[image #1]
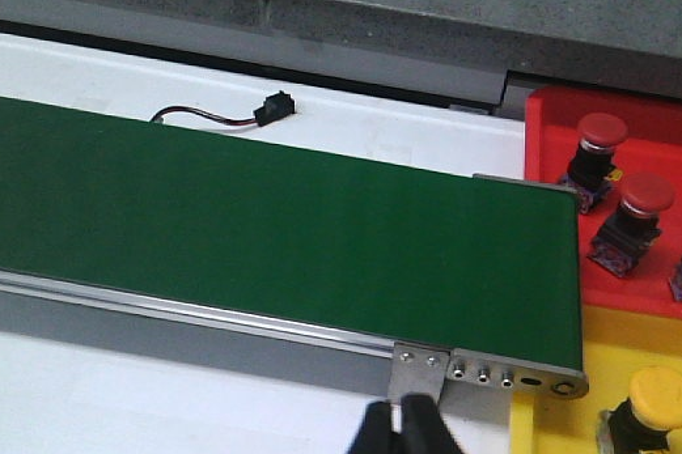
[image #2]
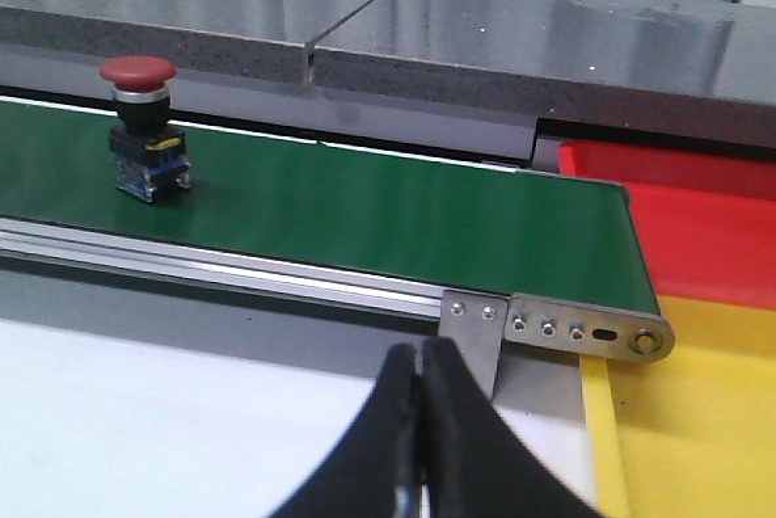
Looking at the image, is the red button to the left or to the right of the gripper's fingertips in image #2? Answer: left
